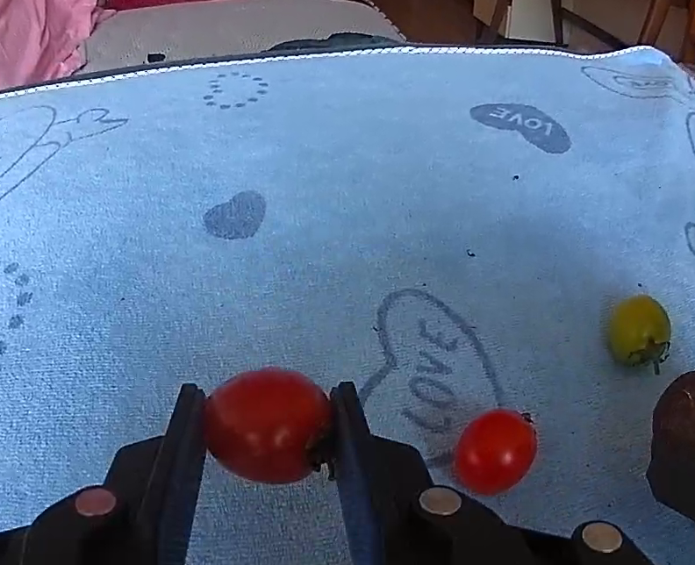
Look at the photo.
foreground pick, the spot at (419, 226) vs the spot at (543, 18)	spot at (419, 226)
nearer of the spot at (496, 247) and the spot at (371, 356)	spot at (371, 356)
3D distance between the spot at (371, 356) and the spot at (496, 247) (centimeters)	9.2
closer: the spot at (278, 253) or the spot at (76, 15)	spot at (278, 253)
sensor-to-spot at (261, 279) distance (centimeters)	22.9
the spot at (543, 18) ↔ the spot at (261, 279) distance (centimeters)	287.5
